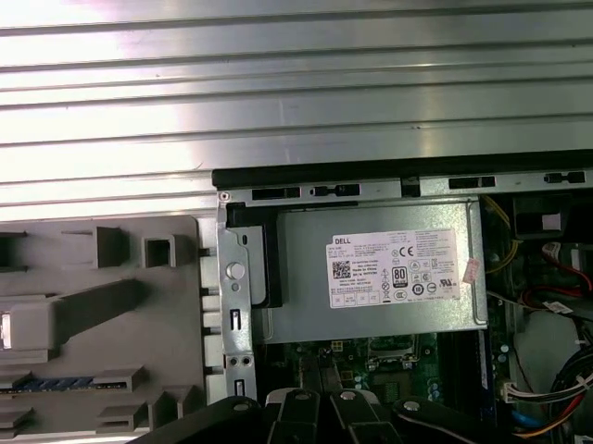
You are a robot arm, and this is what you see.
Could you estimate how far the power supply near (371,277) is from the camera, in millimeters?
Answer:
Around 215 millimeters
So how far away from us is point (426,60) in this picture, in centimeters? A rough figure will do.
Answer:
Around 38 centimeters
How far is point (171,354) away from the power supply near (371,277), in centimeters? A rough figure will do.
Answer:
Around 24 centimeters
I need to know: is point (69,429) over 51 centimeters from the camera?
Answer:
Nope
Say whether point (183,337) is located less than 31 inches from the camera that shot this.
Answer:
Yep
